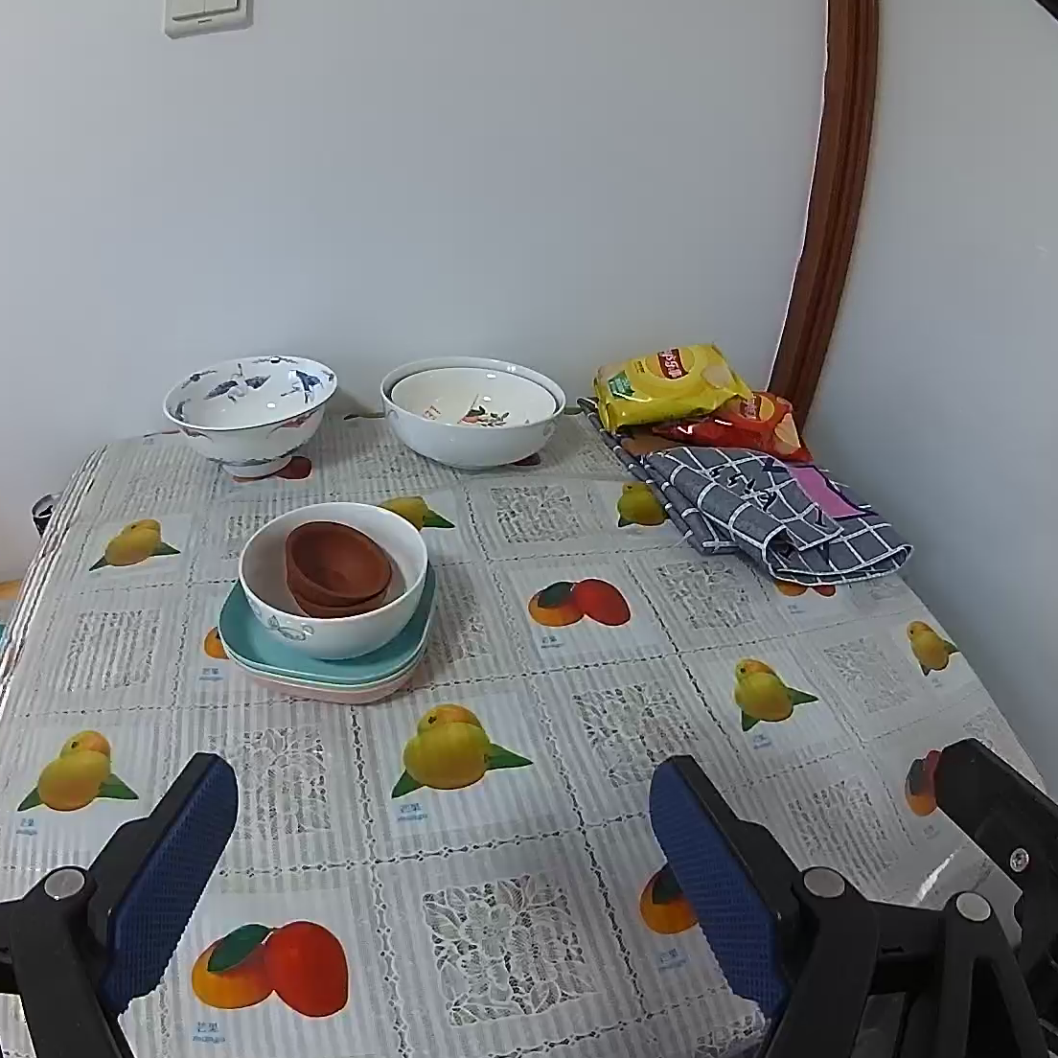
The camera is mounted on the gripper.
Q: I want a half-size crop that excludes the part of the blue plate near (242, 634). Which half do I discard, left or right? Format: JSON
A: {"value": "left"}
Q: If the camera had to face away from the white bowl near (349, 634), which way would it rotate, left or right? Format: JSON
A: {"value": "right"}
